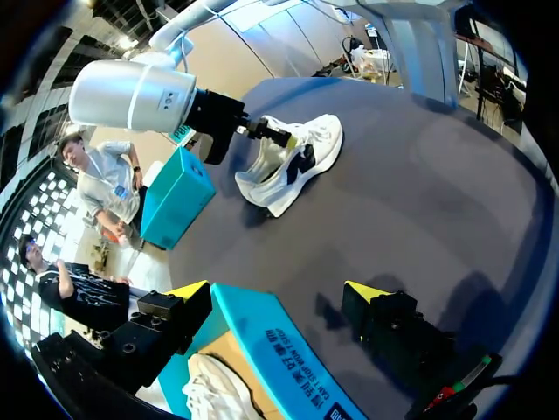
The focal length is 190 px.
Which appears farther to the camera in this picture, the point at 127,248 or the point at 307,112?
the point at 127,248

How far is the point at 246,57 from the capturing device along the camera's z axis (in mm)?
1619

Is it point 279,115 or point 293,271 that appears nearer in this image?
point 293,271

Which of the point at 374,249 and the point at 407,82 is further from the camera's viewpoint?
the point at 407,82

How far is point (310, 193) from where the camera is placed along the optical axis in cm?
39.0

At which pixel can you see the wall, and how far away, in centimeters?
(261, 338), 19.6 centimeters

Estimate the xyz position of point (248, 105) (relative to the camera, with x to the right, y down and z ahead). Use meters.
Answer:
(-0.157, -0.580, 0.856)

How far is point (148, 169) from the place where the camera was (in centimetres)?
221.0

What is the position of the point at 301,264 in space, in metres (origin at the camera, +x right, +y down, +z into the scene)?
(0.044, 0.093, 0.330)

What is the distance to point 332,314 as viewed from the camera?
0.259m

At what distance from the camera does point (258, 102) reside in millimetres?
798

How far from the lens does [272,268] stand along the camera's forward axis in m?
0.361

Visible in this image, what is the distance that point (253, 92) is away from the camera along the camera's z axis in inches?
36.94

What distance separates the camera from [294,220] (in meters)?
0.383

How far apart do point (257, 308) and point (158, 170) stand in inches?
90.49

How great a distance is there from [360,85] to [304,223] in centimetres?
51.3

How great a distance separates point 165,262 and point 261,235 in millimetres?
2530

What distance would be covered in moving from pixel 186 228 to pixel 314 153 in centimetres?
51.5
